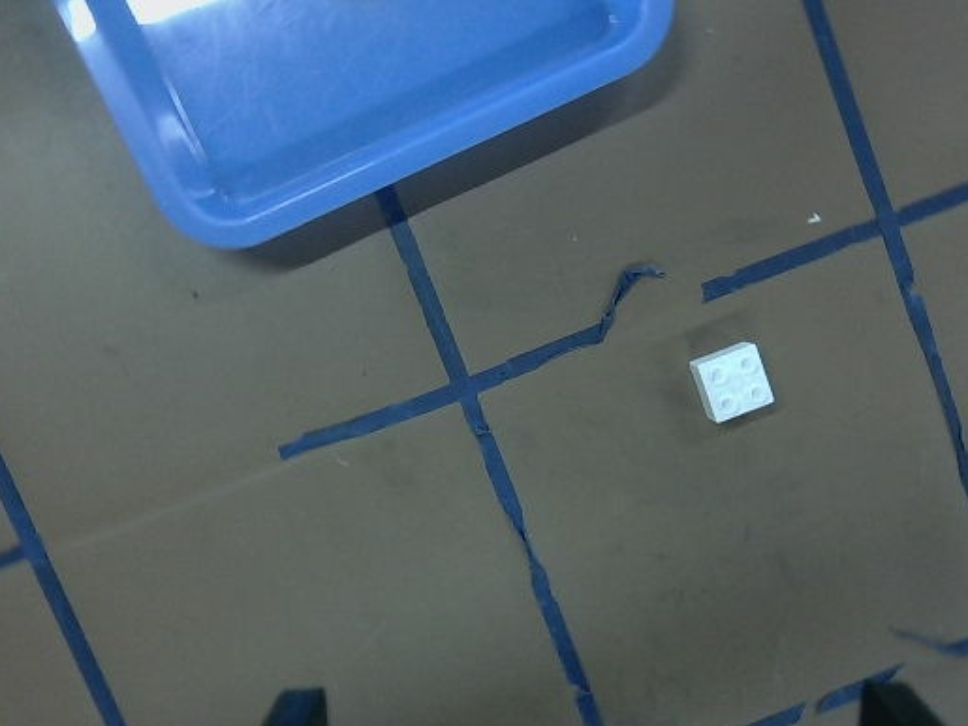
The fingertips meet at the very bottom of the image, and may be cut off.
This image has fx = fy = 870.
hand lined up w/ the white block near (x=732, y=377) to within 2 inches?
No.
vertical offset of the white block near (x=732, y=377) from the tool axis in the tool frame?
Up by 3.3 centimetres.
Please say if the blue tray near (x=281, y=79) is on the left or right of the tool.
Left.
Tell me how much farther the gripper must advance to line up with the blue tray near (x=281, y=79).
29.5 centimetres.
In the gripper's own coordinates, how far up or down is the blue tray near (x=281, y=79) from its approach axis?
Up by 18.1 centimetres.
